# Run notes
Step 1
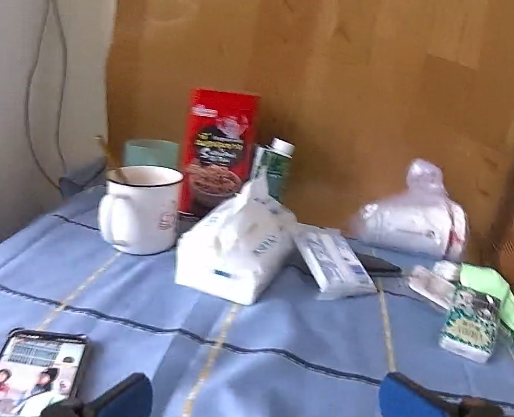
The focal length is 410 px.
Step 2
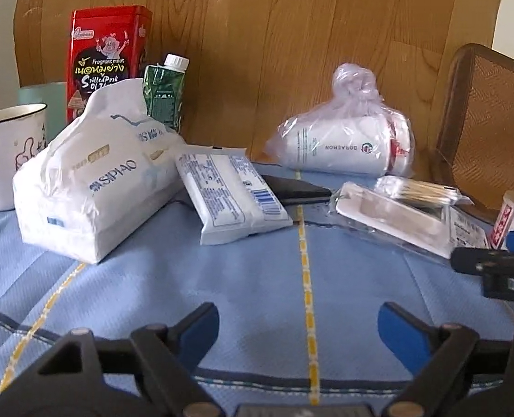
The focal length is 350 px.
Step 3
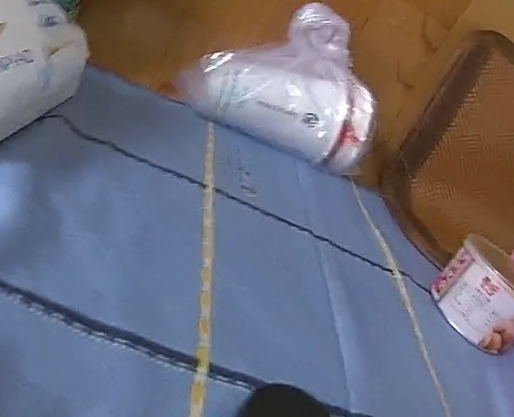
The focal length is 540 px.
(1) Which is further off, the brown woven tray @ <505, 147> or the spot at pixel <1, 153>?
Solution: the brown woven tray @ <505, 147>
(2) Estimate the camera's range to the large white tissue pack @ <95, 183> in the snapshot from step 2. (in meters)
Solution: 0.213 metres
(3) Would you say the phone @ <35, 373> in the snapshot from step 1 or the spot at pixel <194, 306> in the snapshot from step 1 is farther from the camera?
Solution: the spot at pixel <194, 306> in the snapshot from step 1
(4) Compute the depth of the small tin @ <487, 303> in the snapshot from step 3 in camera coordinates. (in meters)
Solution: 0.368 metres
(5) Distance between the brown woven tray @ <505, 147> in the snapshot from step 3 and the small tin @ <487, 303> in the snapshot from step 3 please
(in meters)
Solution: 0.294 metres
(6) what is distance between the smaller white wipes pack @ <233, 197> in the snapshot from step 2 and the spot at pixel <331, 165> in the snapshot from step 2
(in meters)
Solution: 0.181 metres
